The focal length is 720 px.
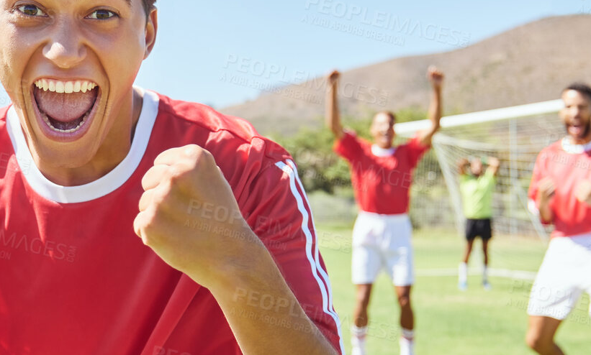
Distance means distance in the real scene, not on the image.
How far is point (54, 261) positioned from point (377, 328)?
808 centimetres

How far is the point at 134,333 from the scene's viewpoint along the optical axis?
175 centimetres

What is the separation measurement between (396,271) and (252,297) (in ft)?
21.3

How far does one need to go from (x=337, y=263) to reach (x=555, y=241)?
13.7m

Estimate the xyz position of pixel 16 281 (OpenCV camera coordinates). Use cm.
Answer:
(-68, 26, 177)

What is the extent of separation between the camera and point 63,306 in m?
1.75

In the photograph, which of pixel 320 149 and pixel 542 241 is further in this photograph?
pixel 320 149

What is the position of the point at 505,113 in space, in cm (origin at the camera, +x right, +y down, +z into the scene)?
(423, -128, 1458)

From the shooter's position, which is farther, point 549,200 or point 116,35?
point 549,200

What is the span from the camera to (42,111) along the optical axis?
1.74 m

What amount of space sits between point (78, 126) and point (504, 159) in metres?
16.8

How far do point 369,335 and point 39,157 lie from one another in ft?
25.2

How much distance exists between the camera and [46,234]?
5.80 feet

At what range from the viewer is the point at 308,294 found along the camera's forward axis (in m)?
1.56

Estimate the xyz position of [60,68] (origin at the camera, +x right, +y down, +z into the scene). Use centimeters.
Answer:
(-53, -24, 165)

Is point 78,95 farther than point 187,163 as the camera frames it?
Yes

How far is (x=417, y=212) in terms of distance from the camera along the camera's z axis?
3314cm

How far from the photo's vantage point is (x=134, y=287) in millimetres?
1751

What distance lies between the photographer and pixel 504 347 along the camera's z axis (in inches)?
317

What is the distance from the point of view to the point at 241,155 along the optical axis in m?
1.78

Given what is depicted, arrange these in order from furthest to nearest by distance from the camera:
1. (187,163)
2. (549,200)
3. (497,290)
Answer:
(497,290)
(549,200)
(187,163)

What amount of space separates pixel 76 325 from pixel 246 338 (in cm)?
60

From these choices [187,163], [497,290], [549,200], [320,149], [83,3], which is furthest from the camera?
[320,149]
